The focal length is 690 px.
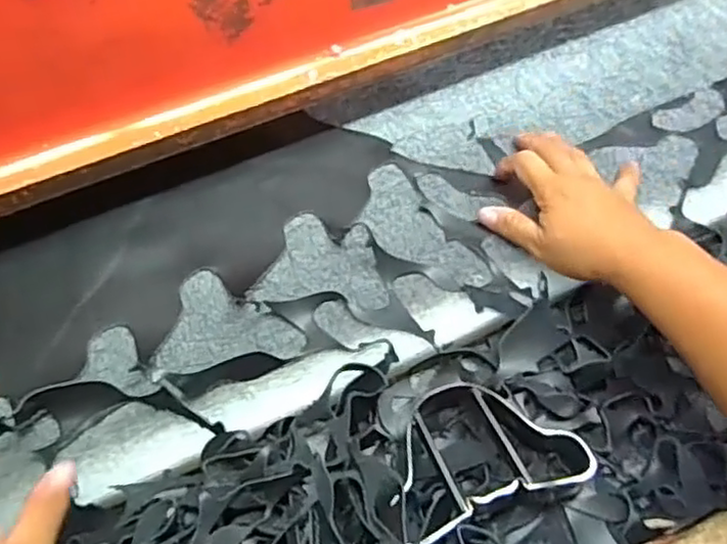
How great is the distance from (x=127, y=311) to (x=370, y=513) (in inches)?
9.06

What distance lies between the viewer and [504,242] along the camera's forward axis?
55.8 cm

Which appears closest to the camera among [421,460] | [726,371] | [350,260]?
[726,371]

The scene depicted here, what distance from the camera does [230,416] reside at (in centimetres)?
47.5

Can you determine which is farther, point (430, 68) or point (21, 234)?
point (430, 68)

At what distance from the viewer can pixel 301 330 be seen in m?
0.514

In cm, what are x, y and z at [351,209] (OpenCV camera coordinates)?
(-1.0, -5.2, 56.8)

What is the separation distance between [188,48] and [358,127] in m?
0.169

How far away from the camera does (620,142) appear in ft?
2.022

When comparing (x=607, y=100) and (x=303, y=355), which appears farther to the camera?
(x=607, y=100)

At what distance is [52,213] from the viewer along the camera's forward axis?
0.541 meters

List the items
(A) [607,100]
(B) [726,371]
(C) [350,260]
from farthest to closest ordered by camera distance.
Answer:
(A) [607,100]
(C) [350,260]
(B) [726,371]

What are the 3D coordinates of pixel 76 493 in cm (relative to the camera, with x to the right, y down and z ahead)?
(-18.8, 14.4, 44.8)

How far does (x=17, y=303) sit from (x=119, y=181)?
12.2 cm

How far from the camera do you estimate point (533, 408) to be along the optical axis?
53.2 cm

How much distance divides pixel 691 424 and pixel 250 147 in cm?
41.1

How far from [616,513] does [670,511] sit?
40 millimetres

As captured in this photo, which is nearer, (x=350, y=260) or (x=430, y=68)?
(x=350, y=260)

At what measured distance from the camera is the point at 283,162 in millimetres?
594

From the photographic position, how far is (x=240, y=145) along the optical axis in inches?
23.17

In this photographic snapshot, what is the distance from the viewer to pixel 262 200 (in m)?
0.568

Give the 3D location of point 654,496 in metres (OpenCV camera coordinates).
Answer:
(0.202, 0.156, 0.486)

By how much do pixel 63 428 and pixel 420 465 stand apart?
9.84 inches
